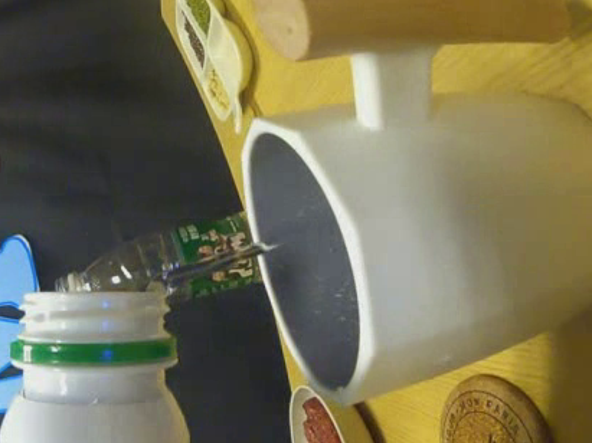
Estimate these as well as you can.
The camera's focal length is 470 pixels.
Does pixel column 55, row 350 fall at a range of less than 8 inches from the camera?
yes
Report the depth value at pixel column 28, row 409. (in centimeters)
roughly 7.7 centimeters
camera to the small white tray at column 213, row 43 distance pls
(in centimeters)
roughly 40.1 centimeters
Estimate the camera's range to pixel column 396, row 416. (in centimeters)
roughly 26.5 centimeters
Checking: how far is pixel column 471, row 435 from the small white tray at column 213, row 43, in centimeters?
roughly 38.5 centimeters
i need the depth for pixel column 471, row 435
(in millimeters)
roughly 179 millimeters
